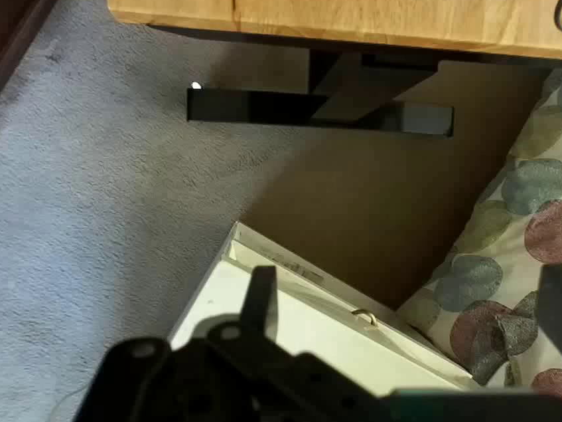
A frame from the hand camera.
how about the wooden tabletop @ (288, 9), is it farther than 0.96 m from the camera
no
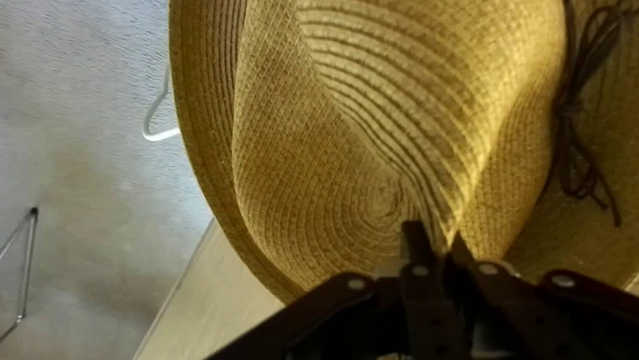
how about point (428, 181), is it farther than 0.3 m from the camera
no
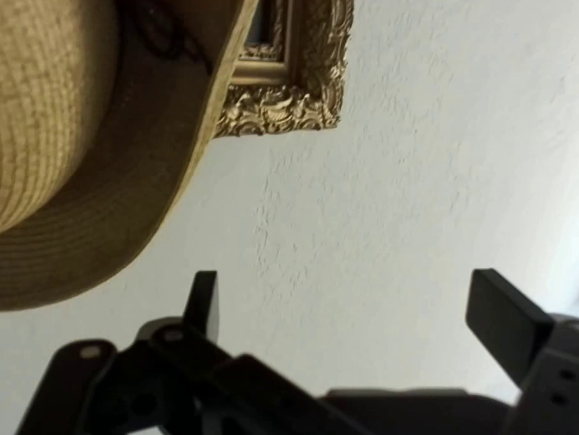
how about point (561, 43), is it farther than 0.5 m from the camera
yes
